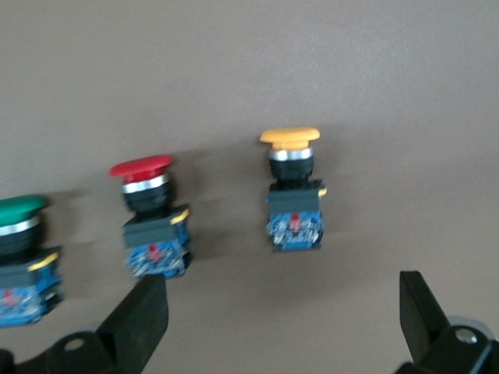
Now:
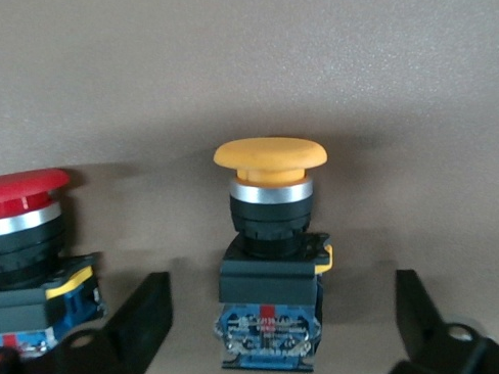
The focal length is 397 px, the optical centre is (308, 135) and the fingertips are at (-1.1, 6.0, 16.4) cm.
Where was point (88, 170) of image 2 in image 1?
[179, 155]
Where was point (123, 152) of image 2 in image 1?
[199, 143]
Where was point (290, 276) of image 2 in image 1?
[306, 197]
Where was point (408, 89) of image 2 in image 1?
[359, 96]
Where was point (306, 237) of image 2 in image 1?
[310, 181]
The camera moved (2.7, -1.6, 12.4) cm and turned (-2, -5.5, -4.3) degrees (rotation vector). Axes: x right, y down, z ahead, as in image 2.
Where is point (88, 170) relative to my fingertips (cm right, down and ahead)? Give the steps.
In image 1: (179, 155)
Lens distortion: small
With the camera's turn undone = (179, 155) rotated by (2, 5.5, 4.3) degrees = (219, 133)
Shift in x = 219 - 88 = 131 px
Pixels from centre = 219 - 308 = -89 px
Depth = (focal length × move right - pixels from centre × move ahead) / shift = (397 × 2.7 - (-89) × 12.4) / 131 = (1071.9 - (-1103.6)) / 131 = 2175.5 / 131 = 16.6 cm
Right of the camera = (x - centre x) × depth / focal length = (88 - 308) × 16.6 / 397 = -9.2 cm
Down from the camera = (y - centre y) × depth / focal length = (170 - 135) × 16.6 / 397 = 1.5 cm
From the fingertips = (right, down, depth) - fingertips = (-9.2, 1.5, 16.6) - (-1.1, 6.0, 16.4) = (-8.1, -4.5, 0.2) cm
Would the fingertips close on that exact spot? no
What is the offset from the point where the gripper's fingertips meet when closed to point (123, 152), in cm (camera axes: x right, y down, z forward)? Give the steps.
In image 1: (199, 143)
Lens distortion: small
With the camera's turn undone = (199, 143) rotated by (2, 5.5, 4.3) degrees = (239, 123)
Shift in x = 239 - 123 = 116 px
Pixels from centre = 239 - 308 = -69 px
Depth = (focal length × move right - pixels from centre × move ahead) / shift = (397 × 2.7 - (-69) × 12.4) / 116 = (1071.9 - (-855.6)) / 116 = 1927.5 / 116 = 16.6 cm
Right of the camera = (x - centre x) × depth / focal length = (123 - 308) × 16.6 / 397 = -7.7 cm
Down from the camera = (y - centre y) × depth / focal length = (152 - 135) × 16.6 / 397 = 0.7 cm
From the fingertips = (right, down, depth) - fingertips = (-7.7, 0.7, 16.6) - (-1.1, 6.0, 16.4) = (-6.6, -5.3, 0.2) cm
Would the fingertips close on that exact spot? no
